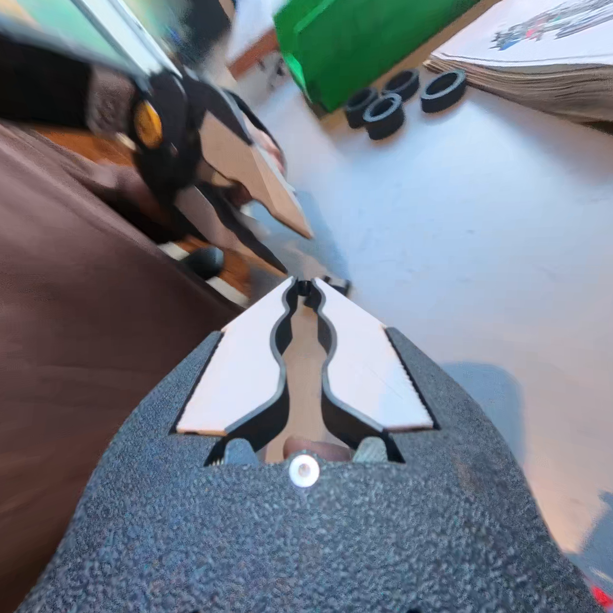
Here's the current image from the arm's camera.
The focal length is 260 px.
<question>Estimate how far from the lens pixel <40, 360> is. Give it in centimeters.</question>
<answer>17.4 cm</answer>
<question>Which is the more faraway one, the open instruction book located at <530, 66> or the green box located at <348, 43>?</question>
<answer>the green box</answer>
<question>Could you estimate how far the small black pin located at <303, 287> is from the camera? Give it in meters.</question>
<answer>0.146 m</answer>
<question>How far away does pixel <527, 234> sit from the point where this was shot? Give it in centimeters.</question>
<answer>17.1 cm</answer>
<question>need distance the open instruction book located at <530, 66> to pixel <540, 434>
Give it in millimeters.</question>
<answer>264 mm</answer>
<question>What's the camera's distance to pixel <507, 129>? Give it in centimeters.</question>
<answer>21.7 cm</answer>
